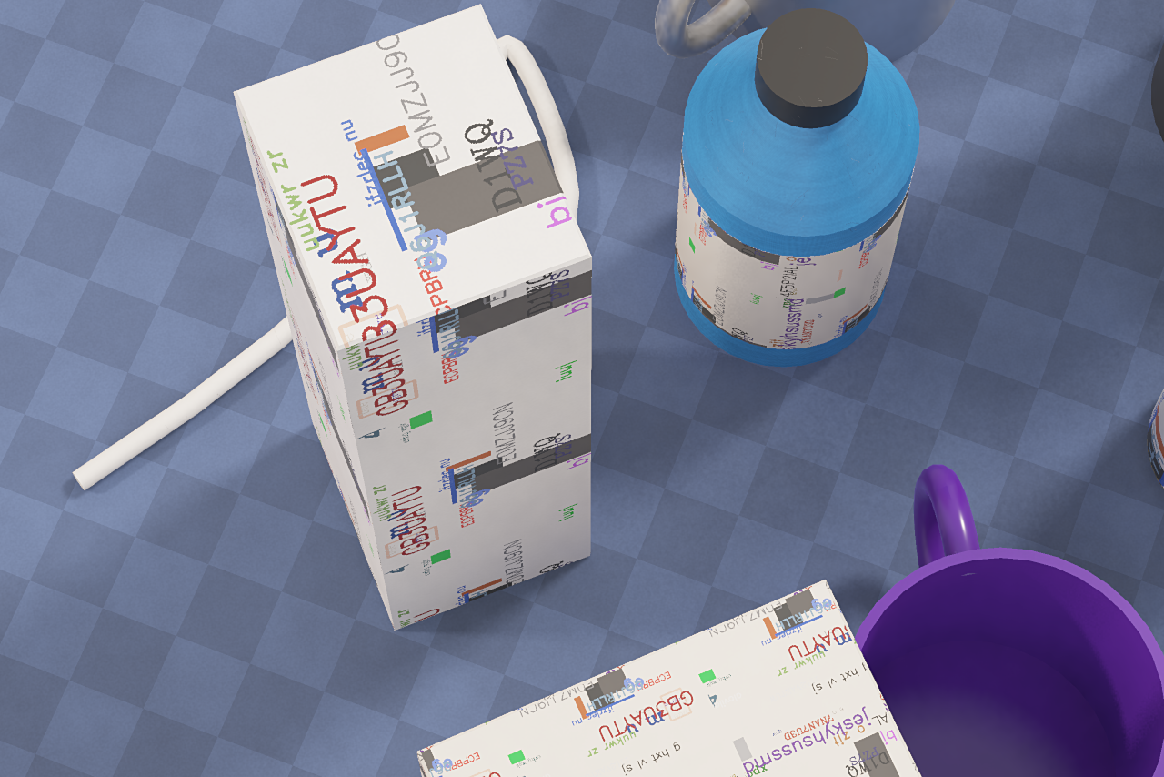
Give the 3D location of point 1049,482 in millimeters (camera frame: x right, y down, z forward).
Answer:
(143, 29, 928)

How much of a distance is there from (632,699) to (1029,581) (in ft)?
0.534

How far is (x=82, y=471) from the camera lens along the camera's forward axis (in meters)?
0.923

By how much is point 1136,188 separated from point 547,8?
0.198 meters

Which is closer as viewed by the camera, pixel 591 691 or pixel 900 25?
pixel 591 691

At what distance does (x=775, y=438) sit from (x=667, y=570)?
5.4 cm

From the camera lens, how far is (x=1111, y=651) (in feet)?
2.800

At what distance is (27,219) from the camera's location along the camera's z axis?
37.80 inches

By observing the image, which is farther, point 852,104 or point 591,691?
point 852,104

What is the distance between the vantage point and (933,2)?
0.957m

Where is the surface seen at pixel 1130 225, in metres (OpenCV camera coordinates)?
(0.173, -0.052, 0.959)

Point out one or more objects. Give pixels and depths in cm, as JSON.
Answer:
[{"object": "bottle", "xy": [792, 189], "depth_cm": 84.1}, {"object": "mug", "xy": [1011, 658], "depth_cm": 90.4}]

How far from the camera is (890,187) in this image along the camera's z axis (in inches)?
33.50

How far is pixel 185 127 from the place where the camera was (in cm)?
97.2

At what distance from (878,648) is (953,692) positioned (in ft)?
0.138

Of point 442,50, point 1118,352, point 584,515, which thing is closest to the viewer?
point 442,50

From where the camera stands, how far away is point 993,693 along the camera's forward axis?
0.900 metres

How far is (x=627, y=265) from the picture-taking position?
954 mm
